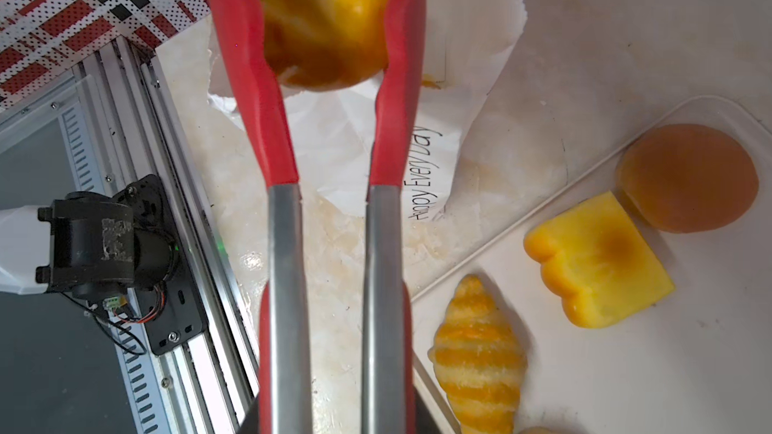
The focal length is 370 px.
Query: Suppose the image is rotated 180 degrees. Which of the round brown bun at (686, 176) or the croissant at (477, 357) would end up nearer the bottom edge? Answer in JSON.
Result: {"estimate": "the round brown bun"}
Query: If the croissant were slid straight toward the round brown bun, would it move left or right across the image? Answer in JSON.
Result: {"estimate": "right"}
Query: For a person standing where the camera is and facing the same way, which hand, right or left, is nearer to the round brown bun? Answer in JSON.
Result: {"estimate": "right"}
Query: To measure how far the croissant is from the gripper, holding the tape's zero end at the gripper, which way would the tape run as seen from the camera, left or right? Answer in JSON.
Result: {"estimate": "right"}
